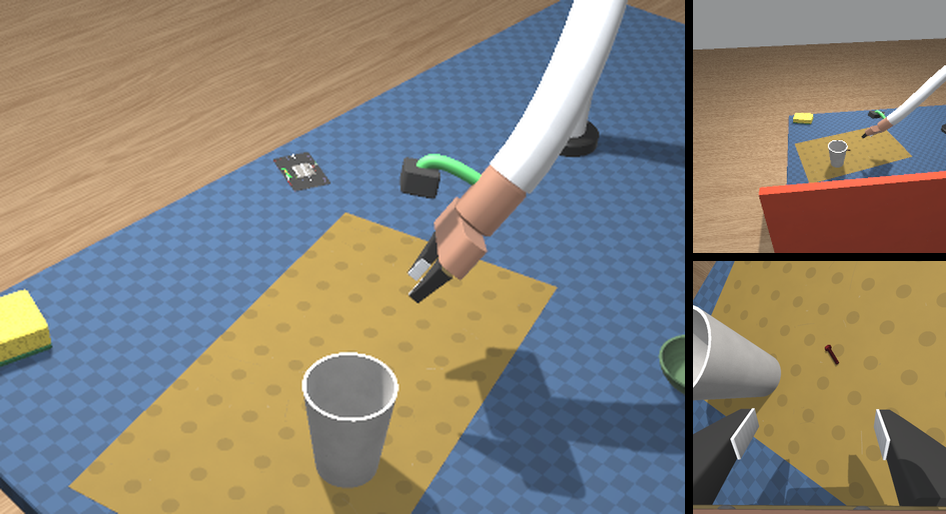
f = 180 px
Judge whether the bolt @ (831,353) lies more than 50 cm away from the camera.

No

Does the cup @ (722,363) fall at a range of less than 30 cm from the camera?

Yes

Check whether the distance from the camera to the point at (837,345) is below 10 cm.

No

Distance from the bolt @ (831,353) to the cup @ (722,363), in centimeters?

distance from the cup @ (722,363) to the bolt @ (831,353) is roughly 11.3 cm

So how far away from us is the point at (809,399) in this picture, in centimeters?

Relative to the camera, the point at (809,399) sits at a depth of 22.7 cm.

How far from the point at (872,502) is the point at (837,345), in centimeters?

From the point at (837,345) to the point at (872,502) it is 17.7 cm.

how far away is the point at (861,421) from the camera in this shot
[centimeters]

The distance from the camera to the point at (861,421) is 19.6 cm.

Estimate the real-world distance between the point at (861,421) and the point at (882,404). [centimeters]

The point at (861,421) and the point at (882,404) are 2.9 cm apart.

